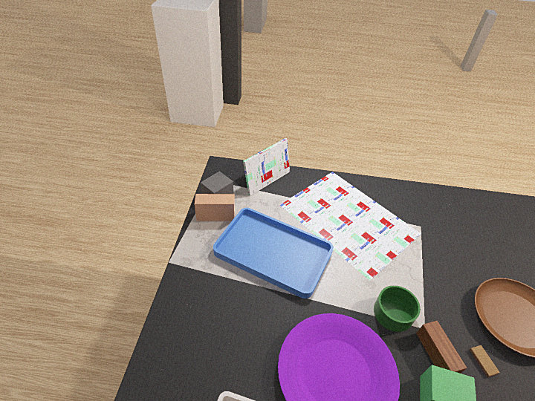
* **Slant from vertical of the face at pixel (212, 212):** 0°
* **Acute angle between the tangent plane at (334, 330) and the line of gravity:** 69°
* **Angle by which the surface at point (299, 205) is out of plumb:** 90°
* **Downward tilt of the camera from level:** 46°
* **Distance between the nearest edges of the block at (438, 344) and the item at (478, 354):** 5.3cm
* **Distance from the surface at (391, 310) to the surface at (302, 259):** 21.5cm
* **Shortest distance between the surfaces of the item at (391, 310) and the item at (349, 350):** 3.4cm
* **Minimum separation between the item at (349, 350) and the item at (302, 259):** 4.9cm
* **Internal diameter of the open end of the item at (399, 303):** 7.5cm
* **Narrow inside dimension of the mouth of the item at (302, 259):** 14.2cm
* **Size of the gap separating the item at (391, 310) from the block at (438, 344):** 1.5cm
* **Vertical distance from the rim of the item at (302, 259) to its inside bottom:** 1.5cm
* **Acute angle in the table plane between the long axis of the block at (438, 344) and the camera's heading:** 19°
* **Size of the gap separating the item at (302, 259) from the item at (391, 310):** 12.4cm
